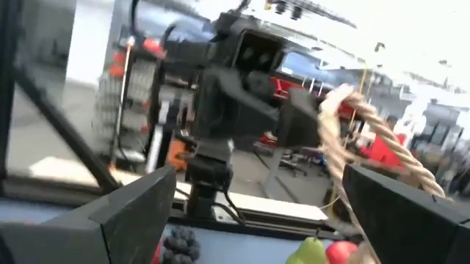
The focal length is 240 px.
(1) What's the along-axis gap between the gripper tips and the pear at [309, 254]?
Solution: 17.8 centimeters.
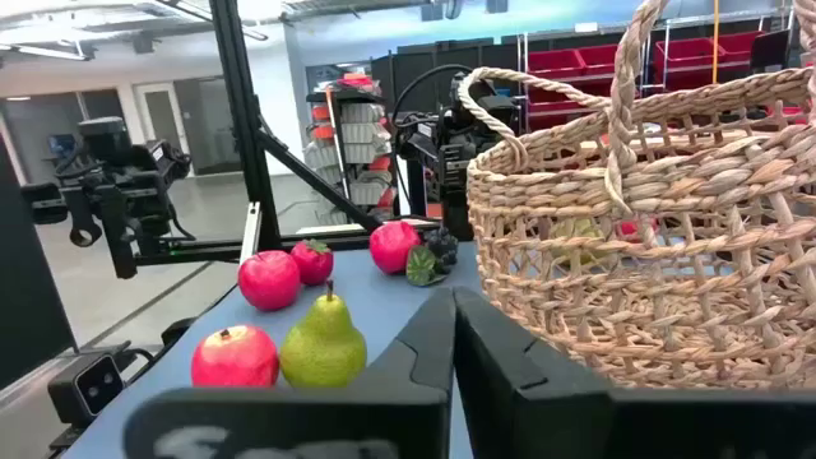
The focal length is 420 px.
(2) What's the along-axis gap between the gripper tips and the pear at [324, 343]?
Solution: 19.6 centimeters.
